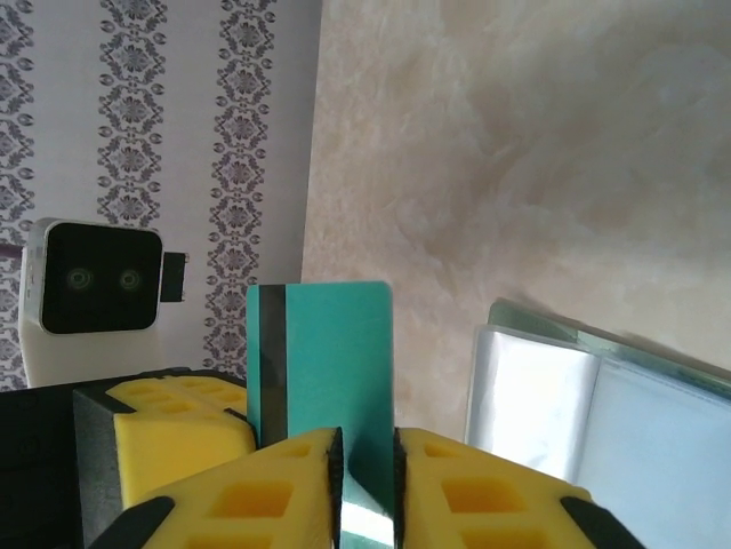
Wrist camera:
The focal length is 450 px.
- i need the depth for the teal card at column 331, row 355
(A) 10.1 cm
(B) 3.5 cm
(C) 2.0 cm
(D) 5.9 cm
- (A)
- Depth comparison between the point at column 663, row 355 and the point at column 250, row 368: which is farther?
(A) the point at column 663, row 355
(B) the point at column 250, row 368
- (A)
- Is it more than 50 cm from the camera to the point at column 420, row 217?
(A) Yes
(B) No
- (B)
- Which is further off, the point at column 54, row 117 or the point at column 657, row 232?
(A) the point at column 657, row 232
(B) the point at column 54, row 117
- (B)
